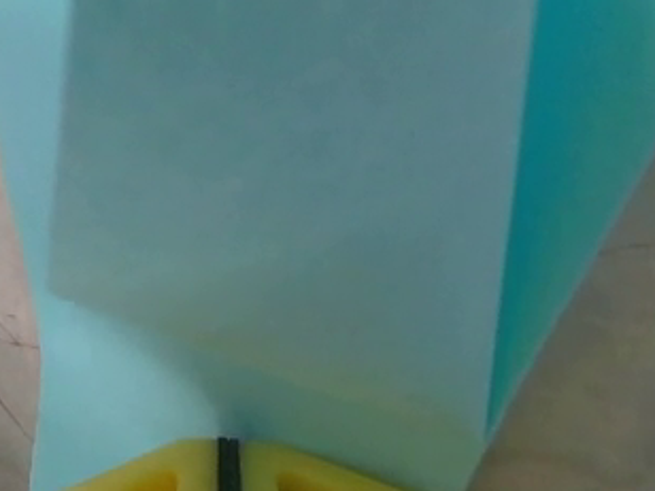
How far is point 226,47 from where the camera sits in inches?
2.84

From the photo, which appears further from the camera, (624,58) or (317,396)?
(317,396)

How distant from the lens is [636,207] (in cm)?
6.5

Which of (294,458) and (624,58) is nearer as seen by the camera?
(624,58)

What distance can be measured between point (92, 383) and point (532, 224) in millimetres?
59

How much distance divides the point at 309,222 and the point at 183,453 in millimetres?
28

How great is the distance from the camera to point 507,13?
6.2 centimetres

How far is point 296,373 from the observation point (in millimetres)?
84

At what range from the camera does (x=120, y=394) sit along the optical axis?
100mm

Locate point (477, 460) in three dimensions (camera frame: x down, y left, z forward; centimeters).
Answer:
(1.9, -1.3, 7.9)

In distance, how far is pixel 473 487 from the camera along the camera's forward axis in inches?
3.22

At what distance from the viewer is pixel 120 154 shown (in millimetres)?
84

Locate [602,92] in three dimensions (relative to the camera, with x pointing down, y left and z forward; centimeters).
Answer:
(-1.1, -1.9, 6.2)

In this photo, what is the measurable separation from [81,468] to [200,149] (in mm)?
54

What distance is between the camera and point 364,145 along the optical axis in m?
0.070

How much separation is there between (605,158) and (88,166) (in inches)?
2.01

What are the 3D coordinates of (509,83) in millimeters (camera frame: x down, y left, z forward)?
(-12, -13, 64)

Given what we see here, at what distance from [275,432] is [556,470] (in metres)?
0.028

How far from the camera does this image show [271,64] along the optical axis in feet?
0.232

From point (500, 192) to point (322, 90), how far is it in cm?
1.6
